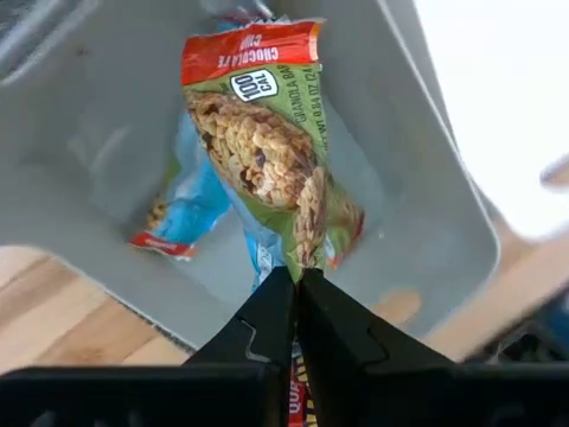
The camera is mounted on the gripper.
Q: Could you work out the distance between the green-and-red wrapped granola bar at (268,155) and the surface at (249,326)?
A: 0.04 m
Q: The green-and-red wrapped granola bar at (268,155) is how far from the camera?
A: 0.09 m
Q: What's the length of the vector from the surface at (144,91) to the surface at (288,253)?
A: 0.11 m
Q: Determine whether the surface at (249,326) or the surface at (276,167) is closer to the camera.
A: the surface at (249,326)
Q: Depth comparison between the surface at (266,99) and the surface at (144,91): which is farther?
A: the surface at (144,91)
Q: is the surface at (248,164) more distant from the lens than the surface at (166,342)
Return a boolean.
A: false
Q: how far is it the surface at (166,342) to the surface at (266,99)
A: 0.20 m
